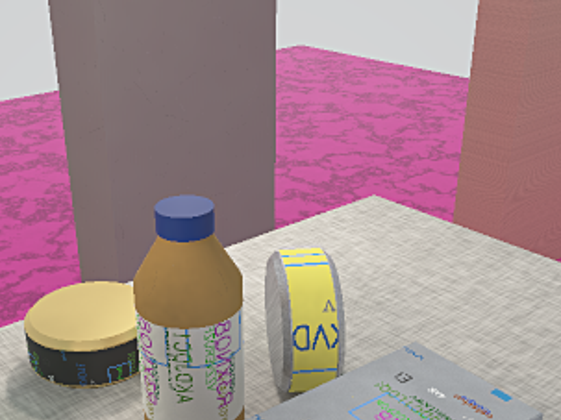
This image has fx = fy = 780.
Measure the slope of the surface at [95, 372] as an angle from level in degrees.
90

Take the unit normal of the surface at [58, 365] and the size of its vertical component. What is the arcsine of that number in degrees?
0

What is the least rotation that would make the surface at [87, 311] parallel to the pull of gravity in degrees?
90

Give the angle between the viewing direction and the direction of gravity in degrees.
68

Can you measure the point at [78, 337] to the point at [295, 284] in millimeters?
137

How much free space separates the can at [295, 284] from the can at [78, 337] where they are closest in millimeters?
70

